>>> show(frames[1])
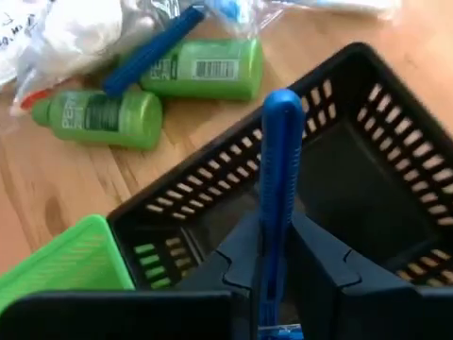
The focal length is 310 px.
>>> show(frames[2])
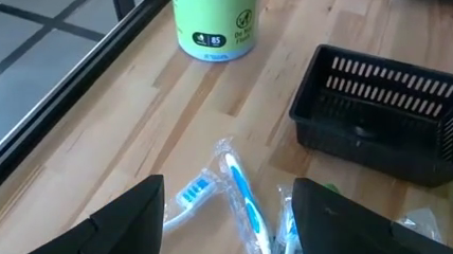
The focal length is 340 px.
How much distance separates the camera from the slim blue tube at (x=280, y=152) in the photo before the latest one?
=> around 7.3 centimeters
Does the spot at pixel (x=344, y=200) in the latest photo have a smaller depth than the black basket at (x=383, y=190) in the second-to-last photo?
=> yes
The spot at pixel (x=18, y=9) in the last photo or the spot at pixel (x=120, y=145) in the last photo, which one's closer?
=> the spot at pixel (x=120, y=145) in the last photo
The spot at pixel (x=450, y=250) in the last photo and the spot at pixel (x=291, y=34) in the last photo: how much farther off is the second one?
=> around 41.2 centimeters
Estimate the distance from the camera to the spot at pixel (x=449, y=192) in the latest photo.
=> around 32.8 centimeters
